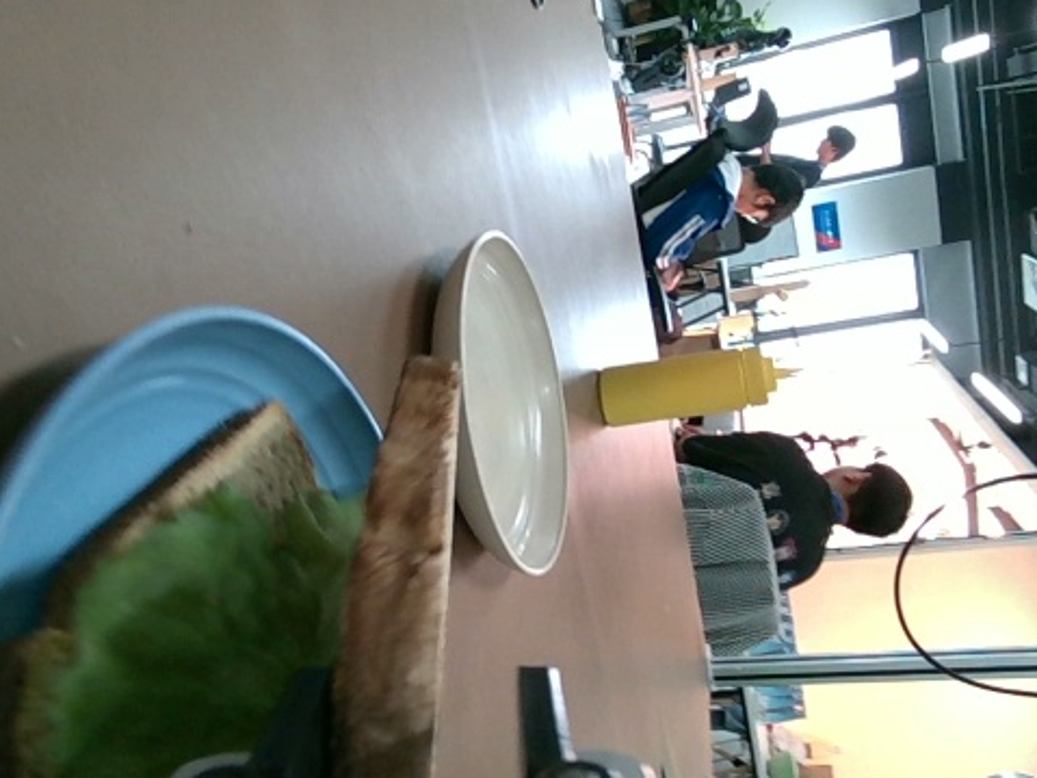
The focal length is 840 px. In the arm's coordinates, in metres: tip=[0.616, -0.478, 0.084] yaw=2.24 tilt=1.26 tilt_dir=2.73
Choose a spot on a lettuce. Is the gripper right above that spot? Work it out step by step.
Lettuce: pixel (193, 627)
Spot straight below the gripper: (209, 719)
Offset right in the image ≈ -0.005 m
Offset up in the image ≈ 0.019 m
Image right, in the arm's axes = (cos(yaw), sin(yaw)) = (cos(2.24), sin(2.24)) = (-0.620, 0.784)
Image up, in the arm's axes = (-sin(yaw), cos(yaw)) = (-0.784, -0.620)
Move = offset right × image right + offset up × image up = -0.005 × (-0.620, 0.784) + 0.019 × (-0.784, -0.620) = (-0.012, -0.016) m
Target = tip + move = (0.616, -0.478) + (-0.012, -0.016) = (0.604, -0.494) m
Distance to move = √((-0.012)² + (-0.016)²) = 0.02000 m
Lined up (within 0.02 m)? 0.02000 ≥ 0.02, so no
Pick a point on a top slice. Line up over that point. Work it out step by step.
Top slice: pixel (399, 562)
Spot straight below the gripper: (209, 719)
Offset right in the image ≈ -0.026 m, after correcting for the viewing angle (in raw pixels, the point is right of the landing spot)
Offset up in the image ≈ 0.025 m
Image right, in the arm's axes = (cos(yaw), sin(yaw)) = (cos(2.24), sin(2.24)) = (-0.620, 0.784)
Image up, in the arm's axes = (-sin(yaw), cos(yaw)) = (-0.784, -0.620)
Move = offset right × image right + offset up × image up = -0.026 × (-0.620, 0.784) + 0.025 × (-0.784, -0.620) = (-0.003, -0.036) m
Target = tip + move = (0.616, -0.478) + (-0.003, -0.036) = (0.613, -0.514) m
Distance to move = √((-0.003)² + (-0.036)²) = 0.036 m
Lined up before the move (within 0.02 m)? 0.036 ≥ 0.02, so no
